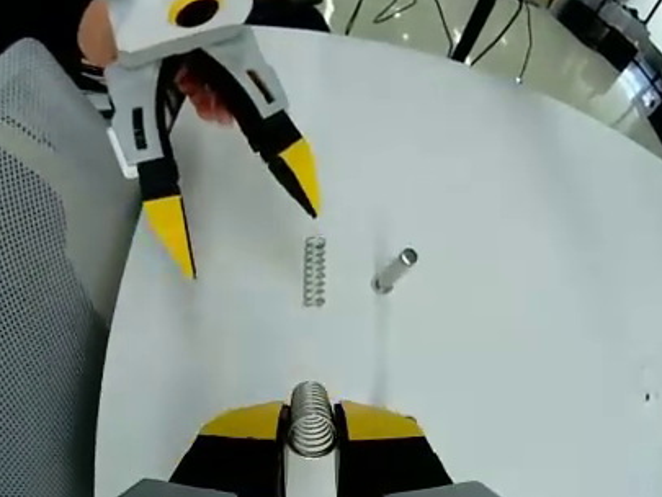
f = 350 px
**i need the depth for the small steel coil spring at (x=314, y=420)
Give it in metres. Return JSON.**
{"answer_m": 0.108}

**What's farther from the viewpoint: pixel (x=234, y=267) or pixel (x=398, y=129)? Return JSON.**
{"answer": "pixel (x=398, y=129)"}

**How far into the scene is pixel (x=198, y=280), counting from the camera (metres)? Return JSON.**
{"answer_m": 0.247}

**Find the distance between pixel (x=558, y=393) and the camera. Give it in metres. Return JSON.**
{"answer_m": 0.253}

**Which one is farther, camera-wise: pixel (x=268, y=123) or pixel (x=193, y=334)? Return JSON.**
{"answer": "pixel (x=193, y=334)"}

